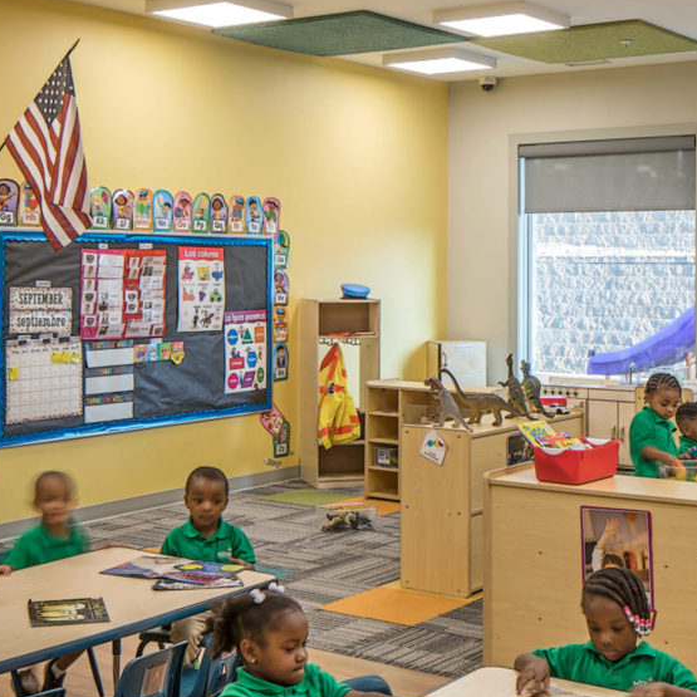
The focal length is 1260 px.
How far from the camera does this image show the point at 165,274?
9101 millimetres

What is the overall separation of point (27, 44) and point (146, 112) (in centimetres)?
102

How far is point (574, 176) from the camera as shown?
439 inches

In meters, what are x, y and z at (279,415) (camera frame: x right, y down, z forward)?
(-0.55, 0.53, 10.15)

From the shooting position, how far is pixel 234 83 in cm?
967

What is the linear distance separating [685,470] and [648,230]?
5569 mm

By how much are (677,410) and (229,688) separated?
431 cm

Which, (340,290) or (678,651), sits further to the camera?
(340,290)

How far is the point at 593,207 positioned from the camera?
11033 millimetres

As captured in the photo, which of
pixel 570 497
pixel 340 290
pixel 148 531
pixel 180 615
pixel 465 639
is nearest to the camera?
pixel 180 615

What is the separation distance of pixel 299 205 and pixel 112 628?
6.71 m

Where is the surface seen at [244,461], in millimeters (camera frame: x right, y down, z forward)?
(-808, 882, 9876)

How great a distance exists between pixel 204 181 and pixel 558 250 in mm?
3612

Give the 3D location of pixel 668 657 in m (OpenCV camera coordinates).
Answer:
(0.82, 0.79, 3.18)

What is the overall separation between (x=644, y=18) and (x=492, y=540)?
4.66 metres

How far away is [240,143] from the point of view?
9.72 meters

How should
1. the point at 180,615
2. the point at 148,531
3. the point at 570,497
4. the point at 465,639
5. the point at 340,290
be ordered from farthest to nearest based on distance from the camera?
the point at 340,290
the point at 148,531
the point at 465,639
the point at 570,497
the point at 180,615

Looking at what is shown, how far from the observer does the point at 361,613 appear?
6471 millimetres

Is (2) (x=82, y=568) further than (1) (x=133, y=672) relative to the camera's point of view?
Yes

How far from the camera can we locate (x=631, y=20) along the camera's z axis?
338 inches

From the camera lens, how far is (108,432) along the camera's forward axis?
875cm

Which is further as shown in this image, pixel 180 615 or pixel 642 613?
pixel 180 615

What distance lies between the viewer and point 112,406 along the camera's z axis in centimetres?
879
